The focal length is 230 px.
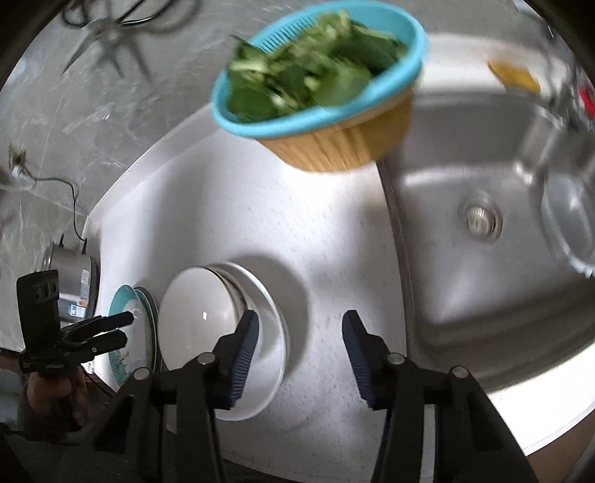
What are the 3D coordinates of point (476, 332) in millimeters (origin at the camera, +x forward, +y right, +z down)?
(293, 314, 133)

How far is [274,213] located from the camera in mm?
275

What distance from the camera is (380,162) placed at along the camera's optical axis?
241 mm

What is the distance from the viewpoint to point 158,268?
35.2cm

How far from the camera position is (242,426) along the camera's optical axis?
0.710 ft

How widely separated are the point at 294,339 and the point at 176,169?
42.8cm

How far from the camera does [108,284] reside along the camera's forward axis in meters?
0.459

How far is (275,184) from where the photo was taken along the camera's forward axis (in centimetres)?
28.7

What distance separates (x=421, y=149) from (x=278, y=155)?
29.1cm

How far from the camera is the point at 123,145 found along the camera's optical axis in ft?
1.244

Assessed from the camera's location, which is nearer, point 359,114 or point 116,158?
point 359,114

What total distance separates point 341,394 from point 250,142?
1.229 feet

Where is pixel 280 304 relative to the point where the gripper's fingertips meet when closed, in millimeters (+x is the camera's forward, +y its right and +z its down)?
(110, -20, 14)

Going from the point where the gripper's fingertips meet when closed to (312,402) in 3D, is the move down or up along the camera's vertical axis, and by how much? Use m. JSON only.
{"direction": "down", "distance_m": 0.111}

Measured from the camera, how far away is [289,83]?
14.9 cm

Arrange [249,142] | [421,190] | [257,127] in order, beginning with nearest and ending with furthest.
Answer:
[257,127]
[249,142]
[421,190]

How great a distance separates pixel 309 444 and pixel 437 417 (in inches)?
7.68

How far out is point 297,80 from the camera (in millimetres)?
144

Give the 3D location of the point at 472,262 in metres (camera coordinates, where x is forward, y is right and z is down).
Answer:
(0.344, 0.335, 0.009)

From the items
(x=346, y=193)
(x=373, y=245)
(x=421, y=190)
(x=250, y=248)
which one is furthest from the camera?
(x=421, y=190)

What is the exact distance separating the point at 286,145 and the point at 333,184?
7.2cm

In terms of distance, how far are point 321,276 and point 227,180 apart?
0.716 ft

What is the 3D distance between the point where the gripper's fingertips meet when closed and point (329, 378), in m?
0.109

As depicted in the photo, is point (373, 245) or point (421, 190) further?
point (421, 190)

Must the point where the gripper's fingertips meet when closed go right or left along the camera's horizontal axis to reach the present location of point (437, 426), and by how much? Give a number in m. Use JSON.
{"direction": "right", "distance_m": 0.047}

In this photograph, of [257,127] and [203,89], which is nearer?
[257,127]

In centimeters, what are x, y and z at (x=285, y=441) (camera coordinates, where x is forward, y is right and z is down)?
(19.2, -1.4, 20.5)
